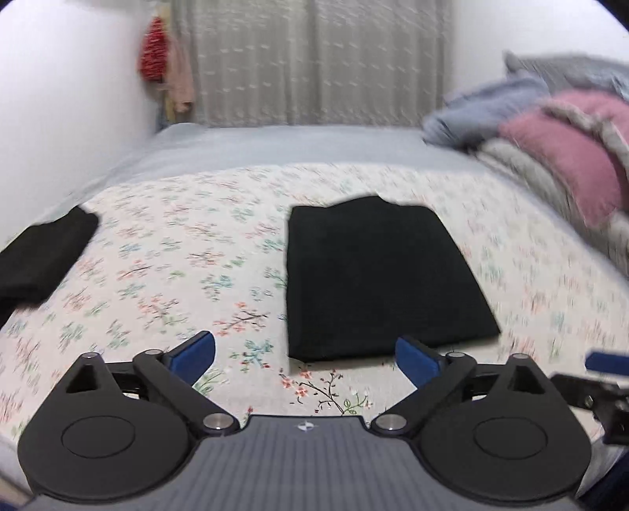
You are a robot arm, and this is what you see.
Of point (435, 304) and point (127, 131), which sits deeper in the scene?
Options: point (127, 131) | point (435, 304)
Answer: point (127, 131)
Depth estimate for point (298, 309), please.
Options: 0.58 m | 0.27 m | 1.21 m
Answer: 0.27 m
From the camera, how far is point (346, 269)?
Options: 0.65 m | 0.92 m | 0.32 m | 0.46 m
Answer: 0.32 m
which is deeper point (348, 132) or point (491, 199)
Options: point (491, 199) | point (348, 132)
Answer: point (348, 132)
Distance between point (435, 304) and point (348, 132) please
Options: 1.71 m | 1.11 m
Answer: 1.11 m
Work out how far point (297, 44) is from the camera's viewpoint.
Options: 2.49 m | 1.72 m | 3.62 m
Answer: 1.72 m
